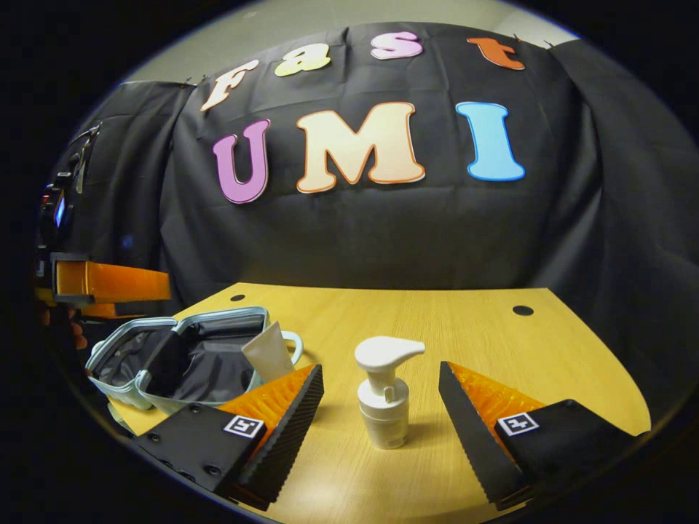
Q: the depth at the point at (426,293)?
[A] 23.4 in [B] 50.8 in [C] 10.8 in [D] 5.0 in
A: [A] 23.4 in
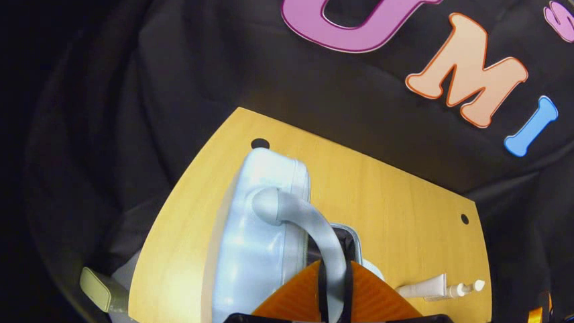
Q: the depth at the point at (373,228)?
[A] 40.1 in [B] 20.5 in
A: [B] 20.5 in
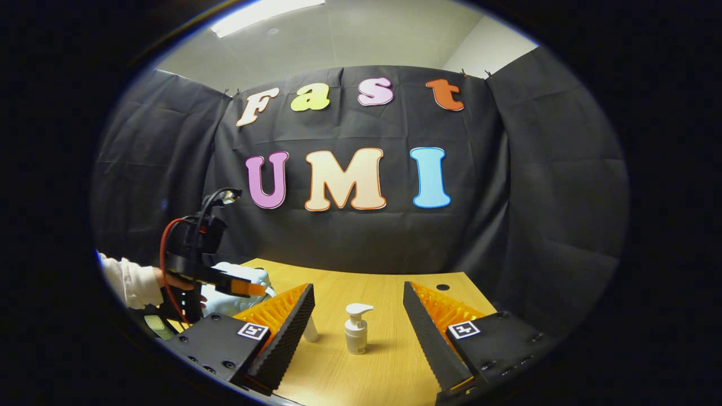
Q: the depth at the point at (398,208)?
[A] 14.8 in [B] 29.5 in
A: [B] 29.5 in
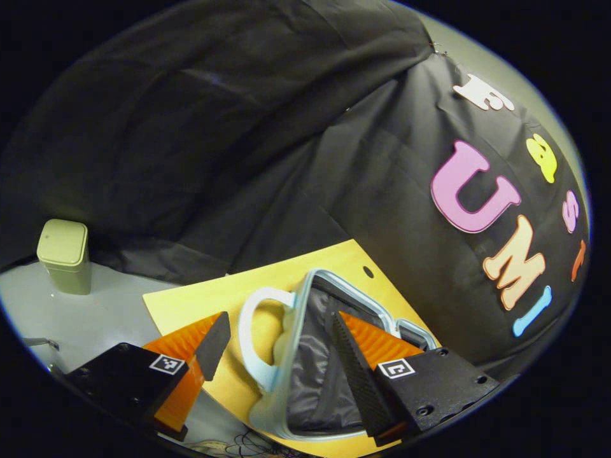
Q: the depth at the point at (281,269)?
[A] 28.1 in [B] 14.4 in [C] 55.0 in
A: [B] 14.4 in
